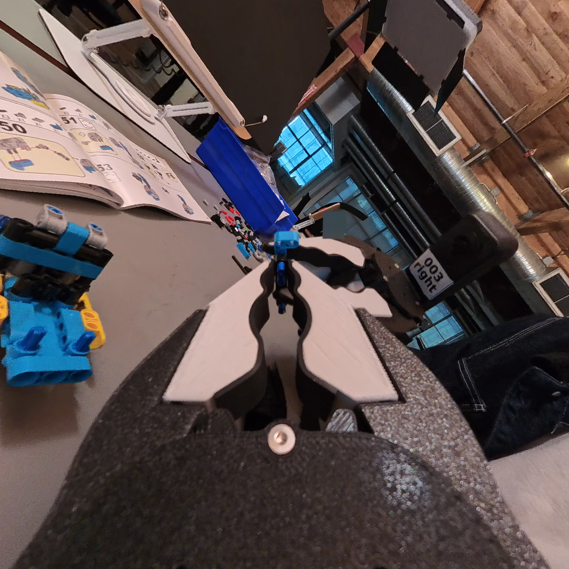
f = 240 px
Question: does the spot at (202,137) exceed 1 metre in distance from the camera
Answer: yes

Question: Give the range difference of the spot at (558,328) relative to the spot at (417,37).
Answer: -0.351 metres

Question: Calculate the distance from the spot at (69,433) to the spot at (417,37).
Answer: 1.038 metres

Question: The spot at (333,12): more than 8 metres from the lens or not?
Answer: no

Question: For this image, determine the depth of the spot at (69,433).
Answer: 0.103 metres

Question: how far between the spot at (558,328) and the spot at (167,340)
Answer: 0.456 metres

